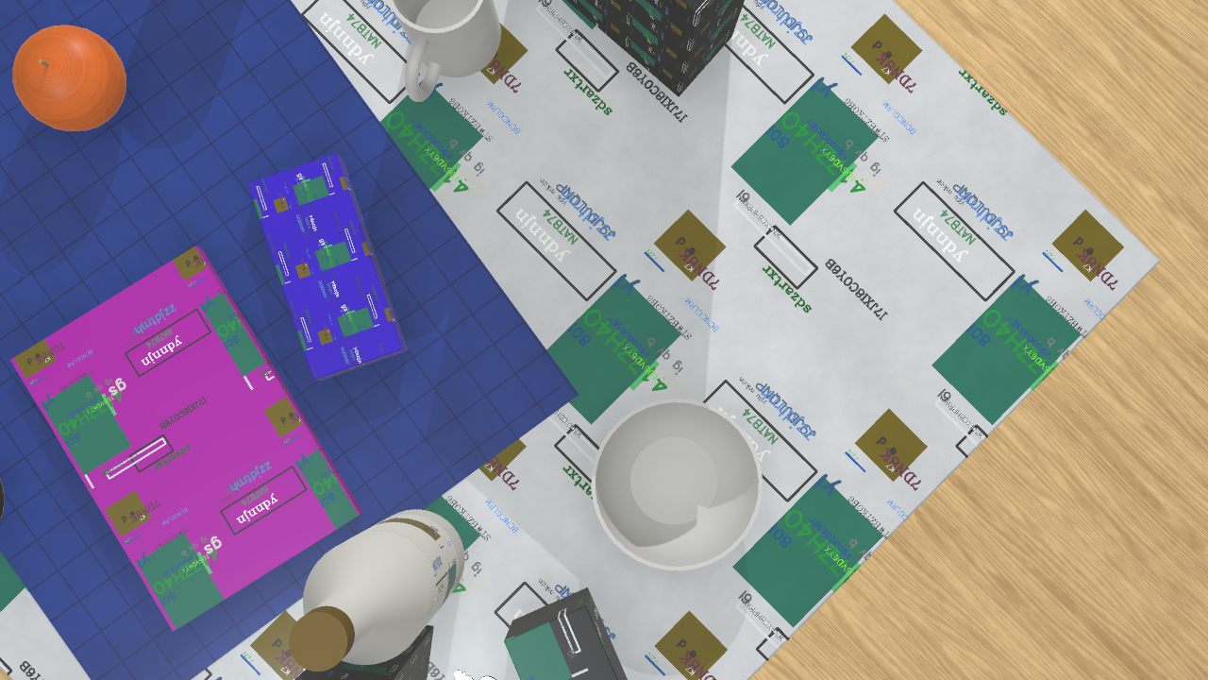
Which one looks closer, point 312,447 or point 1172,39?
point 312,447

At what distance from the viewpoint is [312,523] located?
0.878 meters

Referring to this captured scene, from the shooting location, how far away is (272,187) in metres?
0.878

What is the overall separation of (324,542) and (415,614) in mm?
223

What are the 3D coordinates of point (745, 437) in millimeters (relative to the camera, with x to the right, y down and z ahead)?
(104, 72, 853)

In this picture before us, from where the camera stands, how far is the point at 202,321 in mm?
885

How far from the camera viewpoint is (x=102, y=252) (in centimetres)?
90.1

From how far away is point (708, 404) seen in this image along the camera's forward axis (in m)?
0.854

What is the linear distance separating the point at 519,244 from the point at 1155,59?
1.254 metres

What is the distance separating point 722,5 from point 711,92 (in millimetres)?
150

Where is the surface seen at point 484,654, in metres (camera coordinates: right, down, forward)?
(-0.091, 0.241, 0.886)

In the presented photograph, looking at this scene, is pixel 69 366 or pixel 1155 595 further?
pixel 1155 595

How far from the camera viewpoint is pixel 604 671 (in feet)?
2.651

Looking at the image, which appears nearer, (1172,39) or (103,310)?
(103,310)

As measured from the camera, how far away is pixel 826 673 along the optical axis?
1.676 m

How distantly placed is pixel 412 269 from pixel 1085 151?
47.50 inches

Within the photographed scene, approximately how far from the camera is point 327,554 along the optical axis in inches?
27.62
